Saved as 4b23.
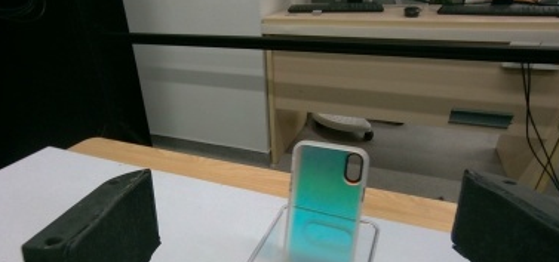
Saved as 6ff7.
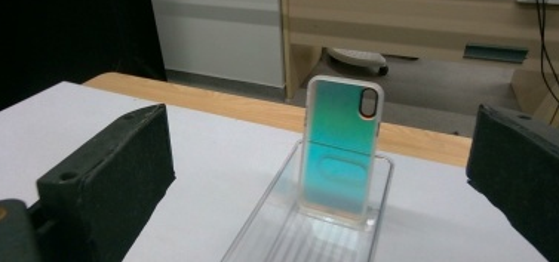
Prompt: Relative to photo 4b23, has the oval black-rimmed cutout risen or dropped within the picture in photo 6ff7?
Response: Risen

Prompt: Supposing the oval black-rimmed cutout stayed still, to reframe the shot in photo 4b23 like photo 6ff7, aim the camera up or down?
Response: Down

